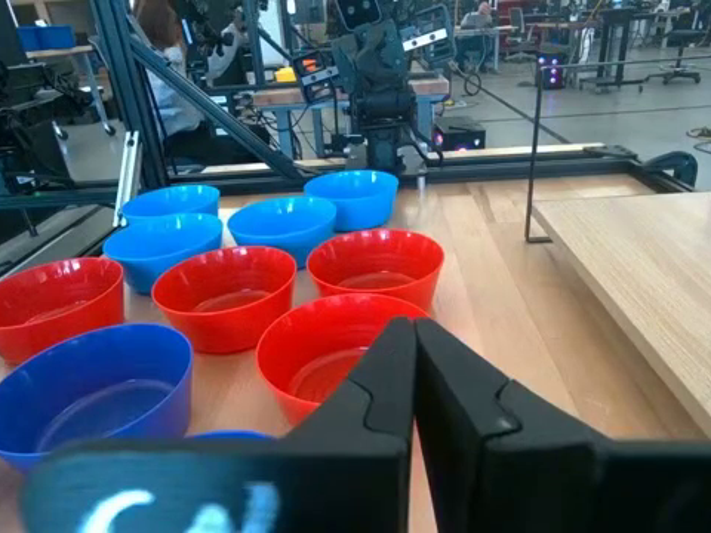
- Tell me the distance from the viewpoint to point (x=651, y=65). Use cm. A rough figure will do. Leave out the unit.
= 356
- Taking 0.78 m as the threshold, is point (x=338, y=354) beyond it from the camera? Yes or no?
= No.
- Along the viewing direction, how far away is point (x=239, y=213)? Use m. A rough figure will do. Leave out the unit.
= 0.52
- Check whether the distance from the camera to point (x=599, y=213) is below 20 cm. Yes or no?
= No.
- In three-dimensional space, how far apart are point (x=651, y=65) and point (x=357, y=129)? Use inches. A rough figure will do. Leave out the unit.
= 155
